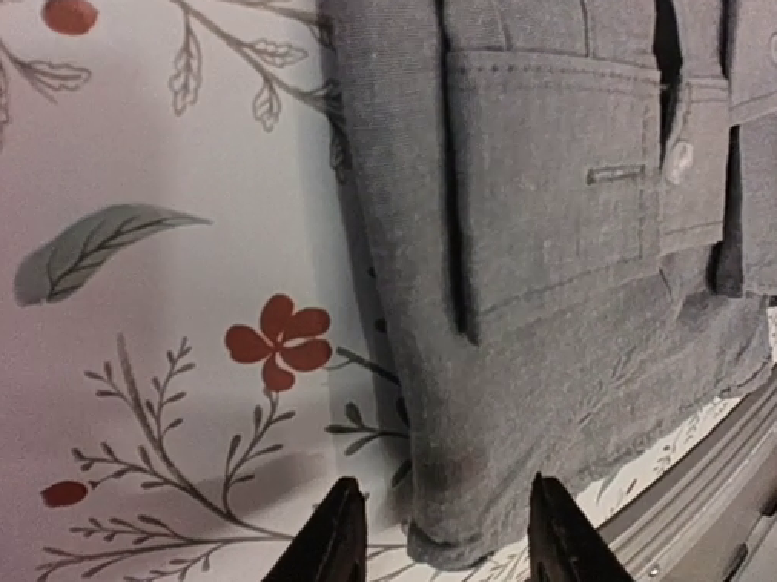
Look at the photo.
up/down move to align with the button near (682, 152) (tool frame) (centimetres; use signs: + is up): 5
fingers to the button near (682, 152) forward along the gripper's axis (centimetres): 6
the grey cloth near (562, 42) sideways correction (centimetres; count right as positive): 2
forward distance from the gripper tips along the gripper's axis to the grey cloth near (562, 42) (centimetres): 3
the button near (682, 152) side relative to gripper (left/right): right
